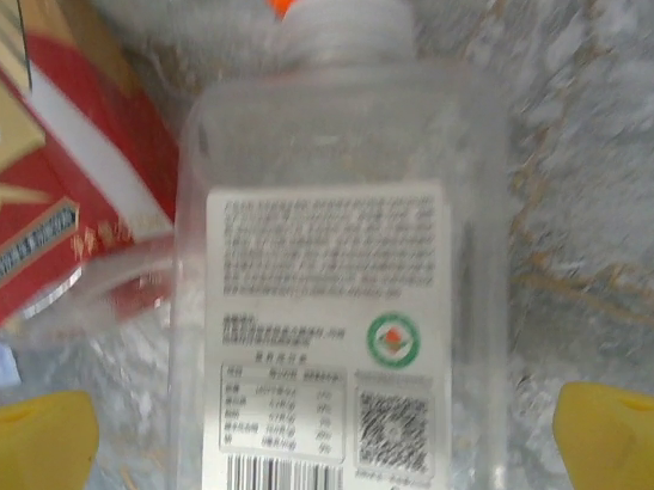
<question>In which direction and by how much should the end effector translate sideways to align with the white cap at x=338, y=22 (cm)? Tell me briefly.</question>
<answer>Something like 0.4 centimeters right.</answer>
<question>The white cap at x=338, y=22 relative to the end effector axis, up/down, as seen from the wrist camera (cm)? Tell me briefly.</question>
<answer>It's 7.0 centimeters up.</answer>
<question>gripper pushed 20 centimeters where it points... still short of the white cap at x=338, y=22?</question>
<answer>no</answer>
